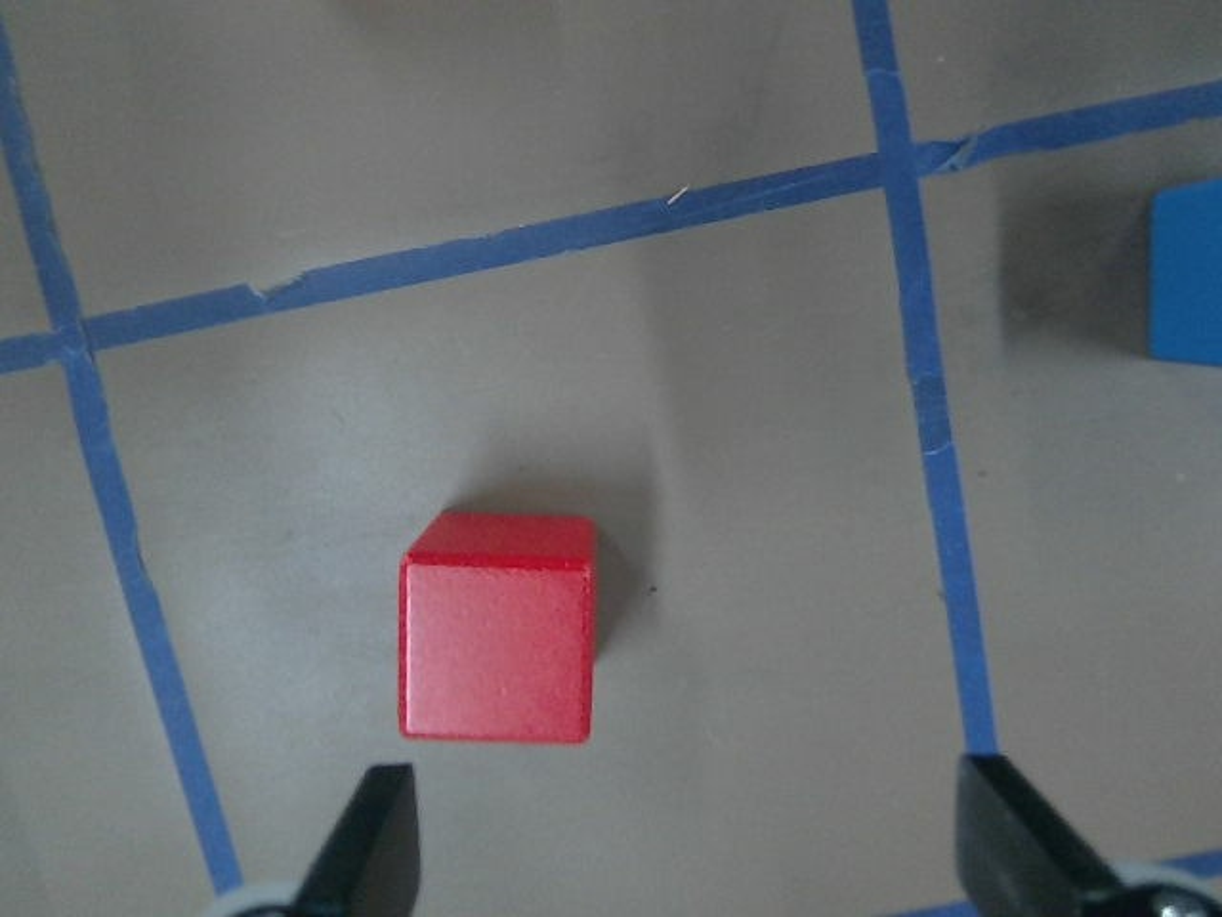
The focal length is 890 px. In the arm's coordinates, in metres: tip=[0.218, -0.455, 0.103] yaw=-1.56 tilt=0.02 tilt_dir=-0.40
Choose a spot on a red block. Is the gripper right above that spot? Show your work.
Red block: pixel (499, 640)
Going straight down, the gripper lands at: (651, 609)
Offset right in the picture: about -0.041 m
Offset up in the picture: about 0.005 m, ignoring height (the point only appears below the landing spot because of the viewpoint)
Picture right, in the arm's axes = (cos(yaw), sin(yaw)) = (cos(-1.56), sin(-1.56)) = (0.011, -1.000)
Picture up, in the arm's axes = (-sin(yaw), cos(yaw)) = (1.000, 0.011)
Move = offset right * picture right + offset up * picture up = -0.041 * (0.011, -1.000) + 0.005 * (1.000, 0.011) = (0.005, 0.041) m
New position = tip + move = (0.218, -0.455) + (0.005, 0.041) = (0.223, -0.414) m
Length of the move = sqrt(0.005^2 + 0.041^2) = 0.041 m
Lined up (within 0.02 m)? 0.041 >= 0.02, so no
